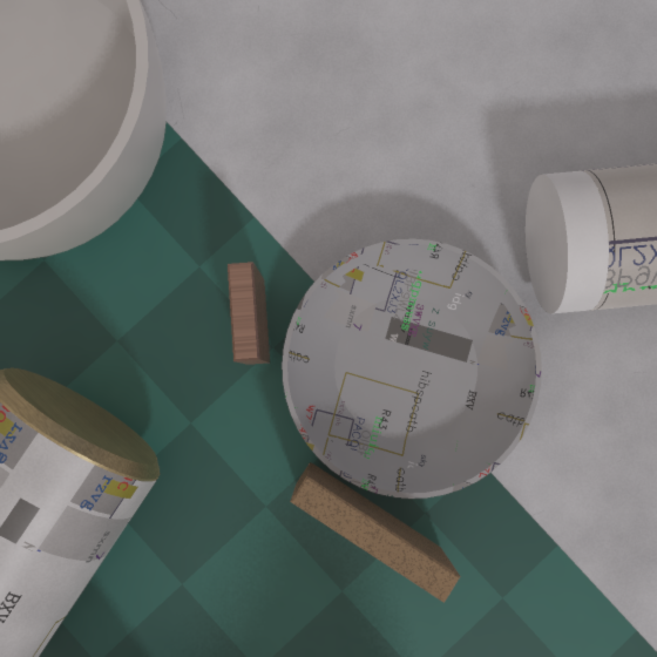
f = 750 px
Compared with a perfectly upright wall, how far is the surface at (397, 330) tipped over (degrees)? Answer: 90
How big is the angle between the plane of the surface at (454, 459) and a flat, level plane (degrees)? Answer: 48
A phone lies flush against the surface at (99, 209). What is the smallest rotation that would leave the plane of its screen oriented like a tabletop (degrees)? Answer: 87
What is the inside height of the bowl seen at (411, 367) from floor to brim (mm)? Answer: 23
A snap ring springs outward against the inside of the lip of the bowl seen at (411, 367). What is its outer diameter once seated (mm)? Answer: 99
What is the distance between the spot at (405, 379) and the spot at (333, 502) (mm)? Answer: 71
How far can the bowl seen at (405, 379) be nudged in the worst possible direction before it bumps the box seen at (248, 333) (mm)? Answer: 7
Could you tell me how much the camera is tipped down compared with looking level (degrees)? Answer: 86
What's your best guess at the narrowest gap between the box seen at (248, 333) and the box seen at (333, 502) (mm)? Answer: 46
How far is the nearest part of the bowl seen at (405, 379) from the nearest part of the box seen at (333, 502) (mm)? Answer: 4
